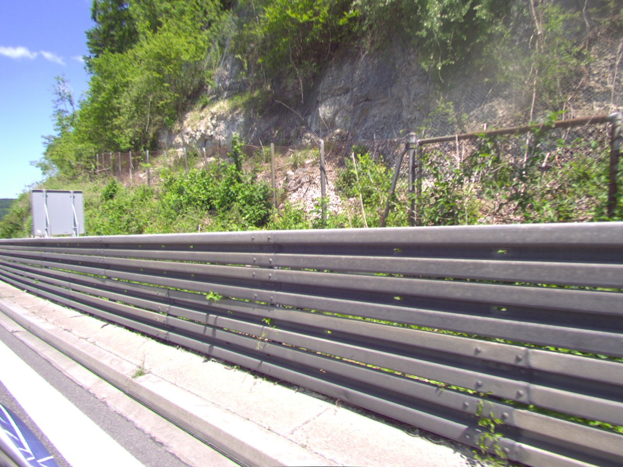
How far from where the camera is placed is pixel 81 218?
1184cm

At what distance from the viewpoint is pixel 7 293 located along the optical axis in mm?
10340

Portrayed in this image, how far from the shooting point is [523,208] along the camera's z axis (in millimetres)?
3501

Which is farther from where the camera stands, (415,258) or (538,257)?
(415,258)

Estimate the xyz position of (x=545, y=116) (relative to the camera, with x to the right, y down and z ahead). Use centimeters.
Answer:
(201, -98, 329)

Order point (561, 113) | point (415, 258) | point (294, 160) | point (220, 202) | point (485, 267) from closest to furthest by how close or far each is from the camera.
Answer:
point (485, 267) → point (415, 258) → point (561, 113) → point (220, 202) → point (294, 160)

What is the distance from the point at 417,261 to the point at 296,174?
9772 mm

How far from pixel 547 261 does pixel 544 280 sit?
0.36 ft

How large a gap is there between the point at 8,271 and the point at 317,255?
14497mm

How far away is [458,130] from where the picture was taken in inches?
162

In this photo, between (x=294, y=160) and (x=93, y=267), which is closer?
(x=93, y=267)

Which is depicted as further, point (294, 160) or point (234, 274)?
point (294, 160)

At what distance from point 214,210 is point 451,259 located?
32.6 ft

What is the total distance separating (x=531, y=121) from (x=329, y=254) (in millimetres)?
2228

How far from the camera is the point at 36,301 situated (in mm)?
8771

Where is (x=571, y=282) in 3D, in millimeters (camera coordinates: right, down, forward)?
(1358, 250, 1997)

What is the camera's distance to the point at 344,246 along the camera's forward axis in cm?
293

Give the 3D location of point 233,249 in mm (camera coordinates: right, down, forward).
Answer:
(-736, 146, 3715)

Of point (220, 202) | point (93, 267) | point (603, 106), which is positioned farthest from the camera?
point (220, 202)

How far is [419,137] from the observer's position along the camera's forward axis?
4622mm

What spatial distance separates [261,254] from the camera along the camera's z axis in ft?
11.2

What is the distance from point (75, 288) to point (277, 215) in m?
3.89

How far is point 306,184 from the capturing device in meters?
10.8
